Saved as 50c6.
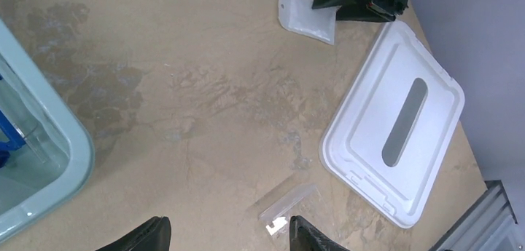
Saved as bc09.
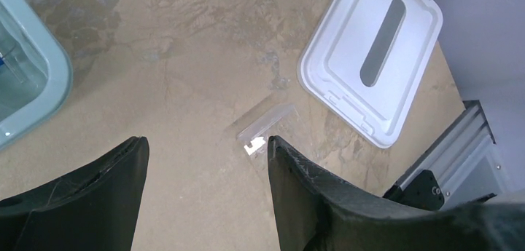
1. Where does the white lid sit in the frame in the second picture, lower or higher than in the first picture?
higher
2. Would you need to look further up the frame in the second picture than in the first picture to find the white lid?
yes
